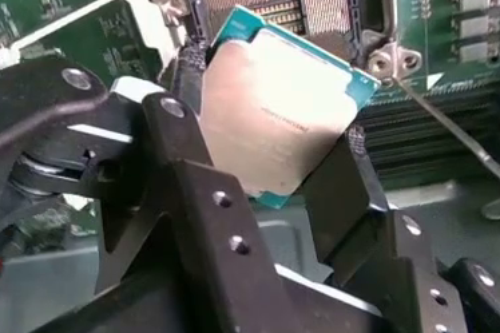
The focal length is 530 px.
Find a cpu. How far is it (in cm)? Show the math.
Position in the image: (261, 95)
Edges: (203, 74), (330, 146)
Apparent span = √((330 − 203)² + (146 − 74)²) = 146 px
Real span ≈ 4.2 cm
Depth = focal length × real span / apparent span = 530 × 4.2 / 146 = 15.2 cm
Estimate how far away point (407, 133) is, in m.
0.218
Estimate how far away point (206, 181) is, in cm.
8.8
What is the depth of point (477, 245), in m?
0.211
